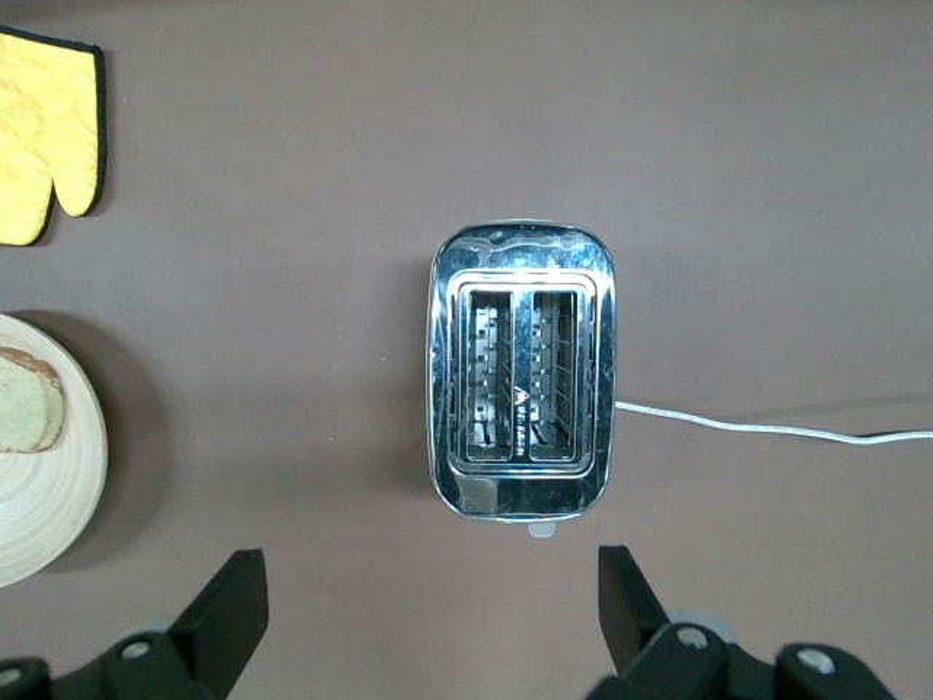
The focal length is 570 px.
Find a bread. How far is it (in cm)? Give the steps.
Position in the image: (29, 403)
Edges: (32, 356), (32, 452)
Span in pixels = 452 - 356 = 96 px
True span ≈ 10.7 cm
Distance from the camera = focal length * true span / span in pixels = 570 * 10.7 / 96 = 63.5 cm
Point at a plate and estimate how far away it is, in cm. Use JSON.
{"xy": [45, 481], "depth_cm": 63.0}
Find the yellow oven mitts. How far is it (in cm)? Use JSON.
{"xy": [45, 139], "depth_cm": 60.7}
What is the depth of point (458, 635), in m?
0.660
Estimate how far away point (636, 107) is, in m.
0.619
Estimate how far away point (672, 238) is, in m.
0.629
